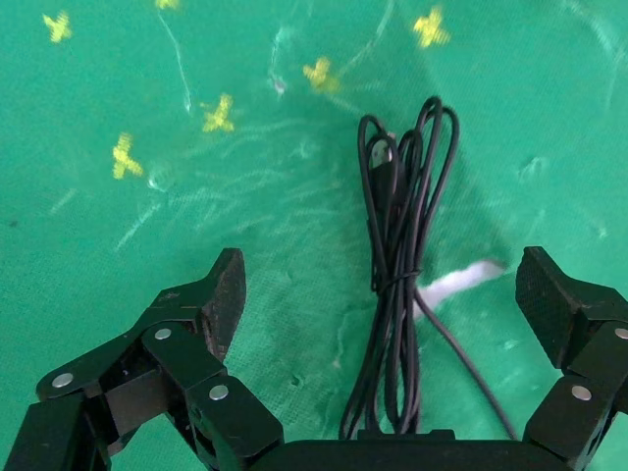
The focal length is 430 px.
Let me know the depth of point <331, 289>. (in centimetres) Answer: About 18.0 cm from the camera.
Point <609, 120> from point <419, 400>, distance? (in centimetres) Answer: I get 15.2 cm.
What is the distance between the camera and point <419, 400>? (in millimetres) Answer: About 171 mm from the camera.
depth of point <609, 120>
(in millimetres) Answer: 183 mm from the camera.
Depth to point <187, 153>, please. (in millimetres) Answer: Around 189 mm.
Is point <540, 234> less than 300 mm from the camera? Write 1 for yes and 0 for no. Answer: 1
